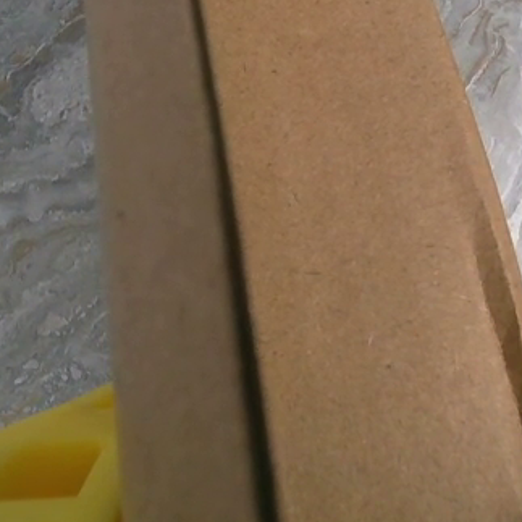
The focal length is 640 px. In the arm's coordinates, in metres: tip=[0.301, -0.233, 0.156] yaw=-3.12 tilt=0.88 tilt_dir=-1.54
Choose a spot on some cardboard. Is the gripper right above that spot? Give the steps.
Cardboard: pixel (417, 451)
Spot straight below the gripper: (352, 417)
Error right in the picture ≈ 0.007 m
Error up in the picture ≈ -0.006 m
Picture right, in the arm's axes = (cos(yaw), sin(yaw)) = (cos(-3.12), sin(-3.12)) = (-1.000, -0.022)
Picture up, in the arm's axes = (-sin(yaw), cos(yaw)) = (0.022, -1.000)
Move = error right × picture right + error up × picture up = 0.007 × (-1.000, -0.022) + (-0.006) × (0.022, -1.000) = (-0.007, 0.006) m
Target = tip + move = (0.301, -0.233) + (-0.007, 0.006) = (0.294, -0.227) m
Distance to move = √((-0.007)² + 0.006²) = 0.009 m
Lined up (within 0.02 m)? 0.009 < 0.02, so yes
